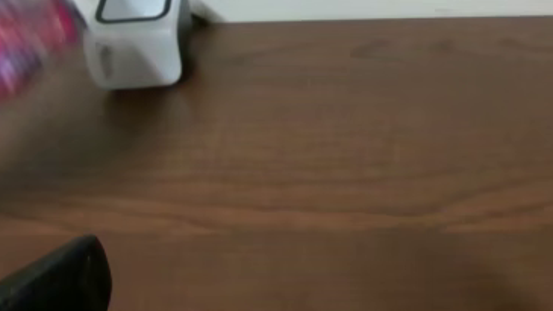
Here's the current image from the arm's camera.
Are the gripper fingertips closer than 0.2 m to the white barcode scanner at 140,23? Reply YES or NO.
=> NO
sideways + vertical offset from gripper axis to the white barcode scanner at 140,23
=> 0.196 m left, then 0.059 m down
